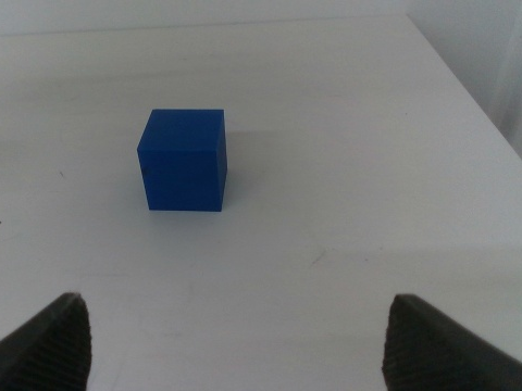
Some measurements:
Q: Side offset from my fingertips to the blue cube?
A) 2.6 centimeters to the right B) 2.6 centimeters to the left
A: B
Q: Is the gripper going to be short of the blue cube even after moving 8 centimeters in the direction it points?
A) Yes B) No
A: A
